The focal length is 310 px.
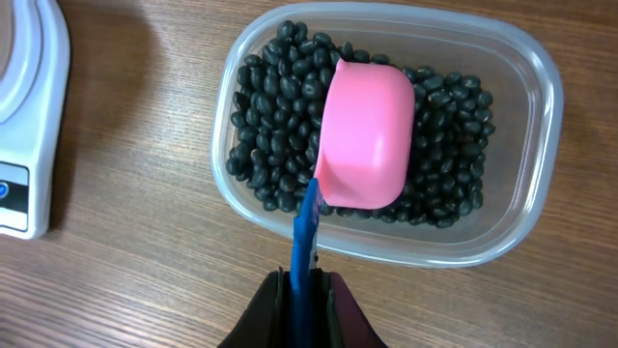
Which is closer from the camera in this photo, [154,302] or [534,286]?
[534,286]

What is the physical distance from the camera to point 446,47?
15.5cm

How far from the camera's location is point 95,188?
262 mm

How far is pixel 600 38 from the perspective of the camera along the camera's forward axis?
0.196 m

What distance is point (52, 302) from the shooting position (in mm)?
269

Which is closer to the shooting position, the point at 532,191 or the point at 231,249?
the point at 532,191

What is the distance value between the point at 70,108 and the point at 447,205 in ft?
1.010

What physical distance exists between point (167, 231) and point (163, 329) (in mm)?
79

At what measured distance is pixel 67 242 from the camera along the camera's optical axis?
0.267m

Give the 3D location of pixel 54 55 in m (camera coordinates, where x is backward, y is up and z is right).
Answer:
(-0.247, 0.094, -0.200)

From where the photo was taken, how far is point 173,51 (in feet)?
0.821

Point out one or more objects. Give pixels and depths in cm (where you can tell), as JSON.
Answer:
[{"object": "pink scoop", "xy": [366, 135], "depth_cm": 12.5}, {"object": "clear tub", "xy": [541, 126]}]

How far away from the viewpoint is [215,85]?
24.3cm

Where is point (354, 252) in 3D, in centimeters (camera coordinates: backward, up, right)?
(-15.6, -3.9, 2.4)

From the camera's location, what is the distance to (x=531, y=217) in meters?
0.135

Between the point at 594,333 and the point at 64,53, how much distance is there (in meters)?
0.431

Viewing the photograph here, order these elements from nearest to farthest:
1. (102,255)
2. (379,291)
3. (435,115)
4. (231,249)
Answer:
1. (435,115)
2. (379,291)
3. (231,249)
4. (102,255)

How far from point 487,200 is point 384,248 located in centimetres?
6.4
